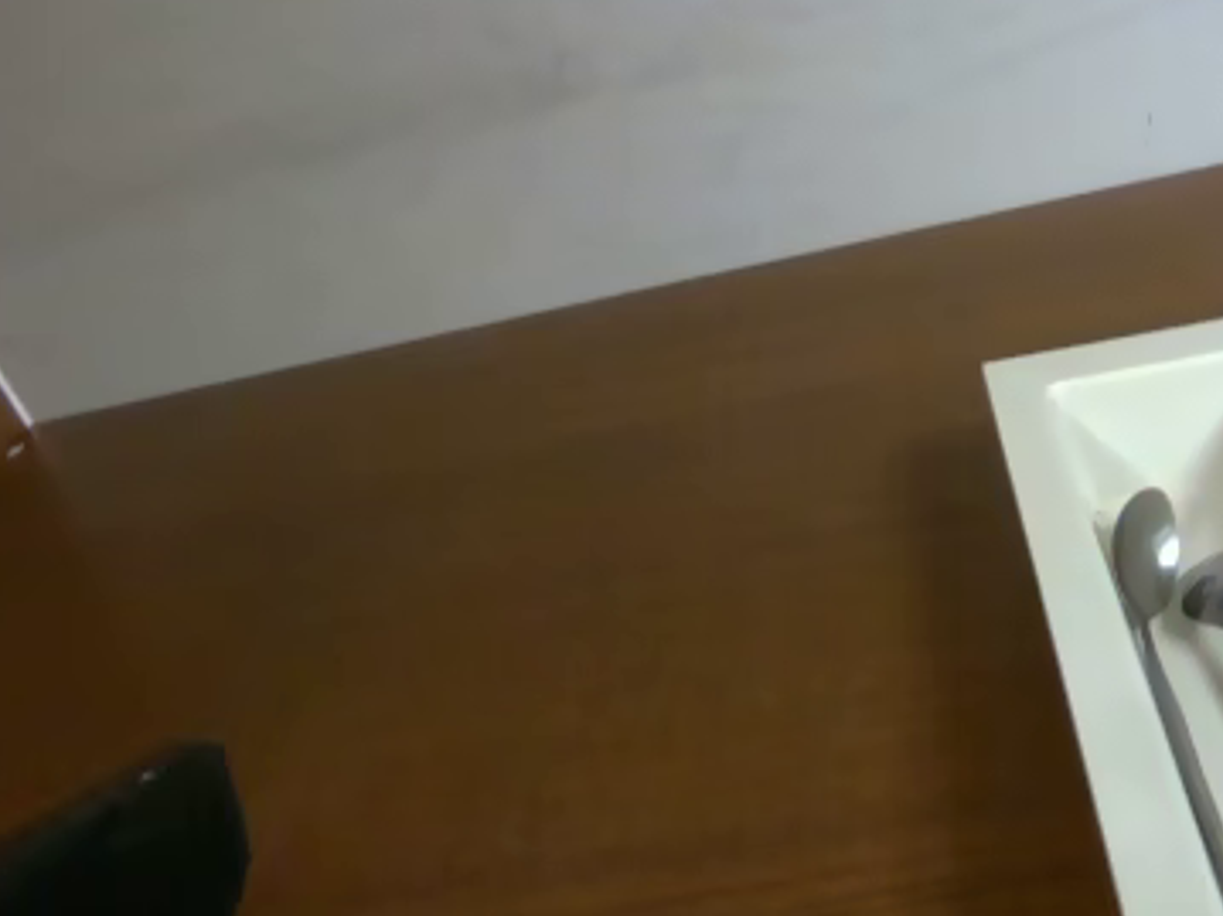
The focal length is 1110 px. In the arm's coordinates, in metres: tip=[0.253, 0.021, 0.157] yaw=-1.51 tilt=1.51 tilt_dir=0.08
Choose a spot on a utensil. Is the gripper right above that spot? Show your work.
Utensil: pixel (1146, 532)
Spot straight below the gripper: below the image
Offset right in the image ≈ 0.079 m
Offset up in the image ≈ 0.198 m
Image right, in the arm's axes = (cos(yaw), sin(yaw)) = (cos(-1.51), sin(-1.51)) = (0.061, -0.998)
Image up, in the arm's axes = (-sin(yaw), cos(yaw)) = (0.998, 0.061)
Move = offset right × image right + offset up × image up = 0.079 × (0.061, -0.998) + 0.198 × (0.998, 0.061) = (0.202, -0.067) m
Target = tip + move = (0.253, 0.021) + (0.202, -0.067) = (0.455, -0.046) m
Distance to move = √(0.202² + (-0.067)²) = 0.213 m
Lined up (within 0.02 m)? 0.213 ≥ 0.02, so no
